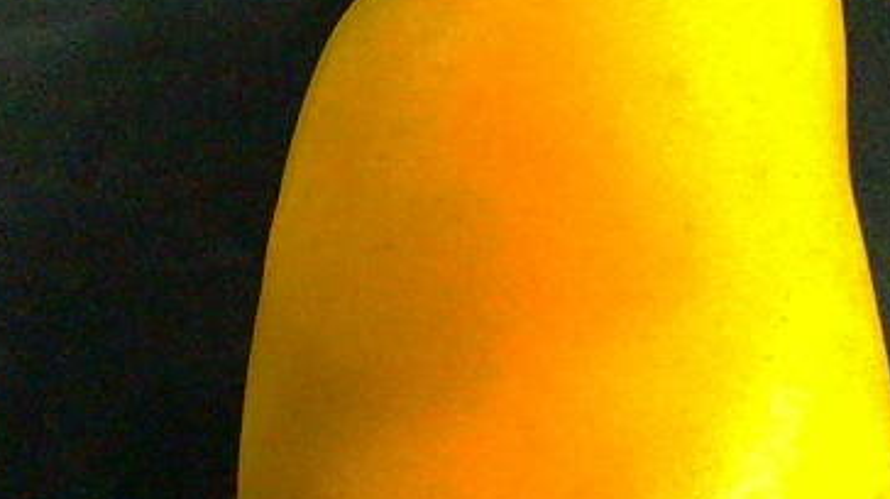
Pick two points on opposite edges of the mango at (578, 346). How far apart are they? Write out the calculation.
True size ≈ 5.3 cm
Opposite edges: (253, 346), (883, 346)
Apparent size = 883 - 253 = 630 px
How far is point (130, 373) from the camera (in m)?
0.12
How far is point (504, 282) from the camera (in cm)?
7.2
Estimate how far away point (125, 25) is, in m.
0.14
